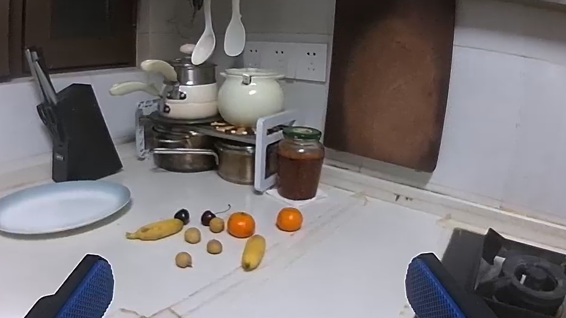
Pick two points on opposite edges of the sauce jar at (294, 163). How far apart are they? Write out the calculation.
Actual span ~ 9.5 cm
Edge pixels: (277, 162), (322, 165)
Apparent span = sqrt((322 - 277)**2 + (165 - 162)**2) = 45 px
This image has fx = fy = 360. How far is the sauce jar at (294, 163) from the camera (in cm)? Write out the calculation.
Depth = focal length * actual span / apparent span = 360 * 9.5 / 45 = 76.0 cm
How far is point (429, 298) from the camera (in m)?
0.09
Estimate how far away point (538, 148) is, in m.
0.55
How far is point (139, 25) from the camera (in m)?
0.98
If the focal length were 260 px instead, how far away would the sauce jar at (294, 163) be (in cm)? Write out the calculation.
Depth = focal length * actual span / apparent span = 260 * 9.5 / 45 = 54.9 cm
